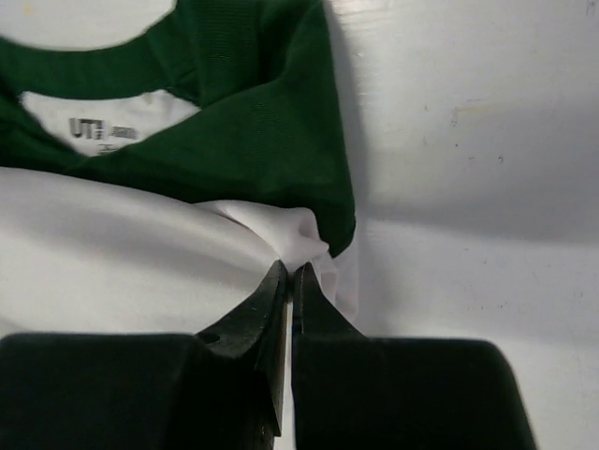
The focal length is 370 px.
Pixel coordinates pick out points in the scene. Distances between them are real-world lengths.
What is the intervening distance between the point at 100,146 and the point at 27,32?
61mm

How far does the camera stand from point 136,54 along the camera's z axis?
163 millimetres

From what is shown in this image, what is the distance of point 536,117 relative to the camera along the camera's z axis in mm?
123

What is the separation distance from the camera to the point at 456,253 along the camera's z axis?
0.158 metres

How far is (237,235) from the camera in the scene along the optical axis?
15.9 cm

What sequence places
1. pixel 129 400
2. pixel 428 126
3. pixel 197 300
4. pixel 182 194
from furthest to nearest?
pixel 182 194
pixel 197 300
pixel 428 126
pixel 129 400

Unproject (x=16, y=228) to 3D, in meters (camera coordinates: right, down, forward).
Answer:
(-0.152, 0.003, 0.190)

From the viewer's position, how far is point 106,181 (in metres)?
0.199

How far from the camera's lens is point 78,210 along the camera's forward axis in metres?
0.184

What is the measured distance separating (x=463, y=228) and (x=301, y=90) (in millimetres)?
85

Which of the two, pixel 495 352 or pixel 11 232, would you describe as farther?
pixel 11 232

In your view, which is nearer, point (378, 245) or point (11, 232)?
point (378, 245)

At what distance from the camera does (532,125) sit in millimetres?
124

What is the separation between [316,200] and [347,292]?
0.169 feet

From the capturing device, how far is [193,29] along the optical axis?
0.145 m

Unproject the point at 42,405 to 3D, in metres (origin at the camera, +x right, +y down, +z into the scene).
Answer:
(-0.022, 0.015, 0.030)

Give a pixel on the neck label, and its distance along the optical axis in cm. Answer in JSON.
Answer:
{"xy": [94, 129], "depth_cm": 19.4}

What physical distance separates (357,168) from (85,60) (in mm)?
139
